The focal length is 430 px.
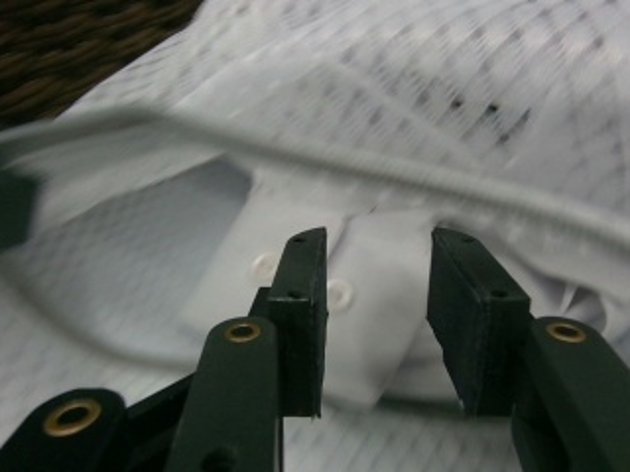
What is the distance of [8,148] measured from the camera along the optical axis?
0.095 meters

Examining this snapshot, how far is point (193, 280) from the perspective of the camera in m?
0.156

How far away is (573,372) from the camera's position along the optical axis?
0.058 m

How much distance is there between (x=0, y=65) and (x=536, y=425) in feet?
0.647

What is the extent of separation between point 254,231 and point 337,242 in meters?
0.032

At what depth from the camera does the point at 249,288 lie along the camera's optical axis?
14.5cm

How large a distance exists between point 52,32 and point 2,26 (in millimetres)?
15

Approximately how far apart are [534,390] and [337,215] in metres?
0.111

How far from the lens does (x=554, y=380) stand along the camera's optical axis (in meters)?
0.058

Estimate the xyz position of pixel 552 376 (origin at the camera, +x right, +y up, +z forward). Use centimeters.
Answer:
(3.4, -2.0, 5.9)

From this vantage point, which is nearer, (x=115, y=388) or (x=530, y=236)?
(x=115, y=388)

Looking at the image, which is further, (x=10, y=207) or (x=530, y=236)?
(x=530, y=236)

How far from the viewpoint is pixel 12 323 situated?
0.491ft

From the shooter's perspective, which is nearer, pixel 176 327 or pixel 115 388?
pixel 115 388

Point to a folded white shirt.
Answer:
(361, 295)

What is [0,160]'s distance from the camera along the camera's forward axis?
9.3 centimetres

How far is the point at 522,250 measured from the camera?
0.498ft

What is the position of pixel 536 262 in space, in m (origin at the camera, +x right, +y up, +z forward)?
(0.079, -0.009, 0.146)
